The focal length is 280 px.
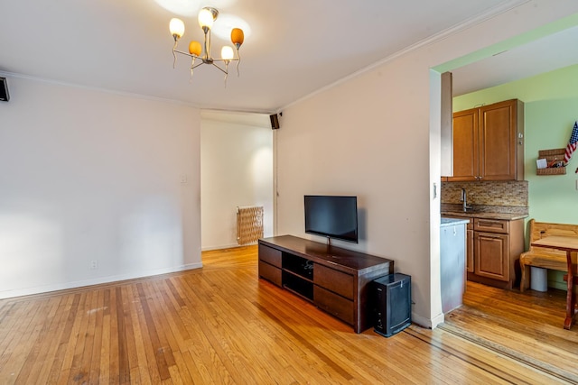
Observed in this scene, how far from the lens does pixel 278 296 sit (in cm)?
330

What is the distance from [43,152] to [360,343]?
163 inches

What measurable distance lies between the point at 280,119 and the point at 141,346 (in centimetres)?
359

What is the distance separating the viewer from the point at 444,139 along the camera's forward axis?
8.58ft

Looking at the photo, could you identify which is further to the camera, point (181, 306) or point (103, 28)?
point (181, 306)

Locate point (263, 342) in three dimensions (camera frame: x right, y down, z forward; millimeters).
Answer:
(-214, 1247, 2314)

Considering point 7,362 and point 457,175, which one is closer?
point 7,362

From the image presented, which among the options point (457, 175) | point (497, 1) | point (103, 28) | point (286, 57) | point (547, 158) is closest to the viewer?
point (497, 1)

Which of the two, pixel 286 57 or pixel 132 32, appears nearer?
pixel 132 32

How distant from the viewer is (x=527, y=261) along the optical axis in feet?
10.9

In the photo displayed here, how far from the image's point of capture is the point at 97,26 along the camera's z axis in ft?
7.39

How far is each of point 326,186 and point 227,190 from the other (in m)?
2.89

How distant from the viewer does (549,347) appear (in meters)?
2.18

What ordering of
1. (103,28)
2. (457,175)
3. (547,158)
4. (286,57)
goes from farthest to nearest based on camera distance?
(457,175) > (547,158) > (286,57) > (103,28)

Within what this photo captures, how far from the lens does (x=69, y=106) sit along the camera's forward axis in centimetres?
354

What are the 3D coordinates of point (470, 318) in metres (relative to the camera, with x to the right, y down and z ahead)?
(1.75, 1.22, 2.69)

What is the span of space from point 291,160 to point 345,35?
7.24ft

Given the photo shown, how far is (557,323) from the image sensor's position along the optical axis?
8.36 feet

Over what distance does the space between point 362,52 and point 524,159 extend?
272cm

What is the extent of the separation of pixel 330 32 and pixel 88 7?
184cm

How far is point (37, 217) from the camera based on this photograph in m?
3.39

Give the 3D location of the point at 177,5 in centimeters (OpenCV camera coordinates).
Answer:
(-80, -134, 199)

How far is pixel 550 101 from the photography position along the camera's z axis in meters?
3.44
